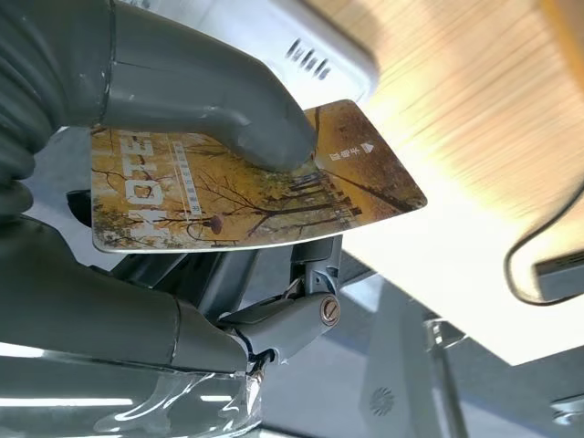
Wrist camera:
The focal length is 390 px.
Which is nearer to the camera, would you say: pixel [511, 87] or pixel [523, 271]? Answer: Pixel [511, 87], it seems.
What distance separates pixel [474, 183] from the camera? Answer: Its depth is about 11.2 inches.
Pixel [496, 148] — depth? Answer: Its depth is about 10.3 inches.
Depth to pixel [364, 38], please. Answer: Maybe 8.4 inches.
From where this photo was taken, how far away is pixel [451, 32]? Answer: I'd estimate 8.2 inches.
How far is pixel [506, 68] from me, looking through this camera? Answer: Its depth is about 8.7 inches.
